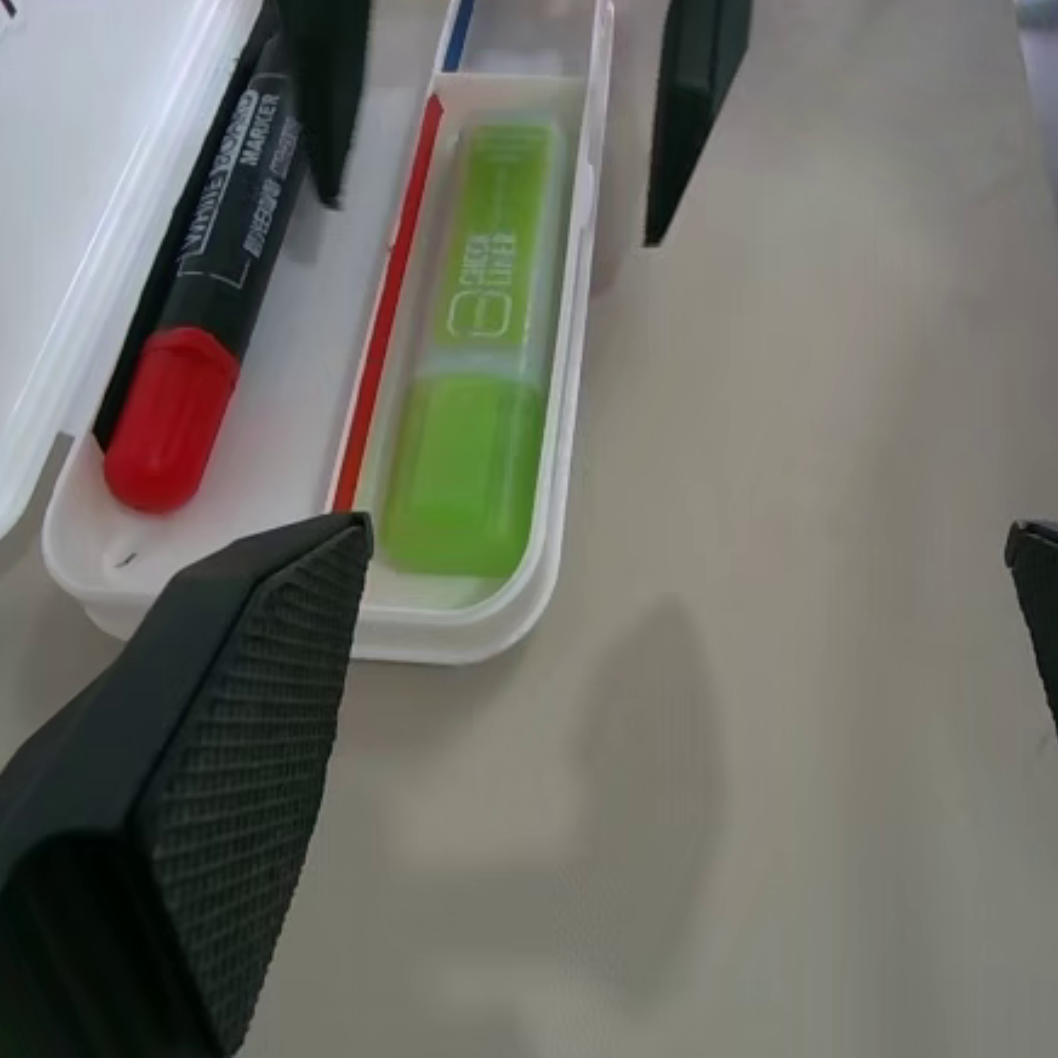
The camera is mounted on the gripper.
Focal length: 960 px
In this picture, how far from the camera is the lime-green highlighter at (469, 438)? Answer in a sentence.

The distance from the camera to the lime-green highlighter at (469, 438) is 16.9 cm.

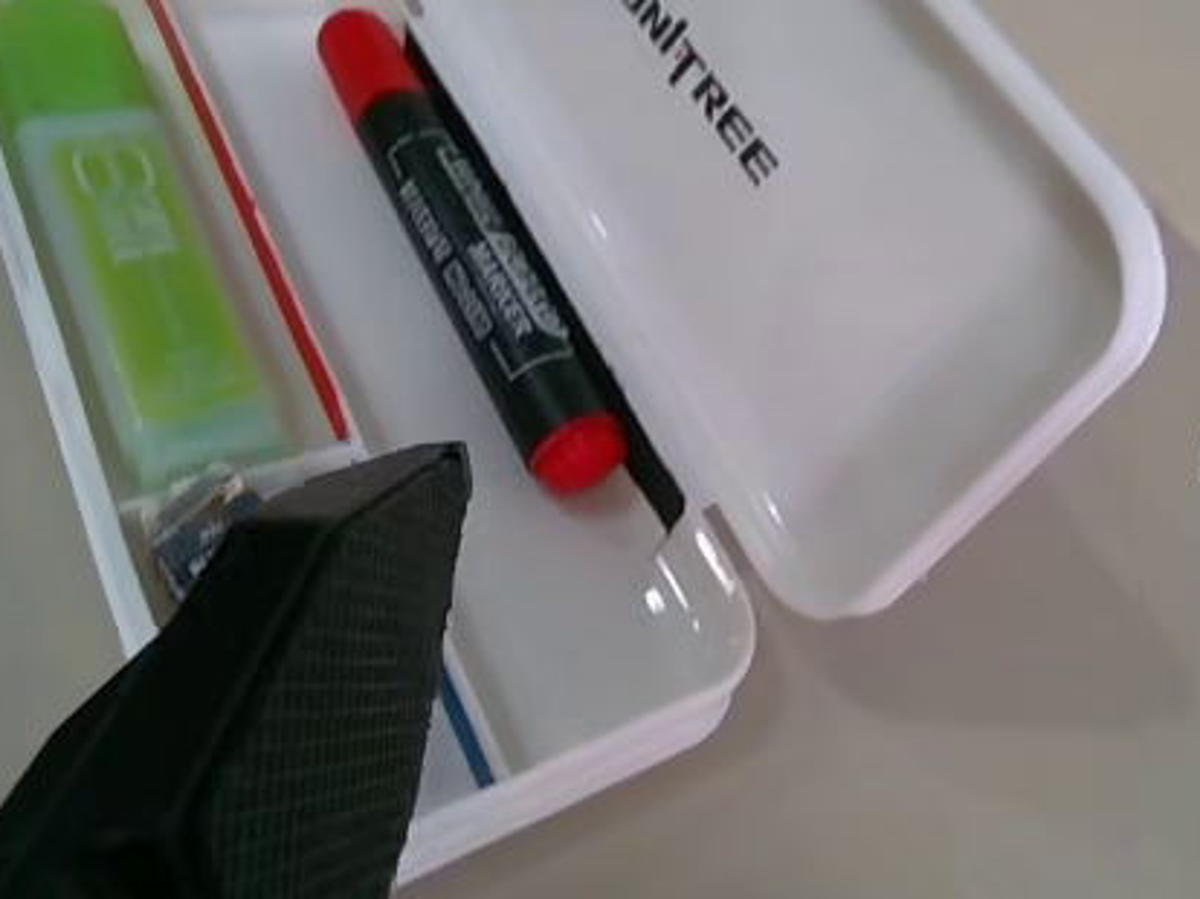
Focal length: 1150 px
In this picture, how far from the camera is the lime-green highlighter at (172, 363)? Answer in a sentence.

The distance from the camera to the lime-green highlighter at (172, 363) is 17.7 cm.

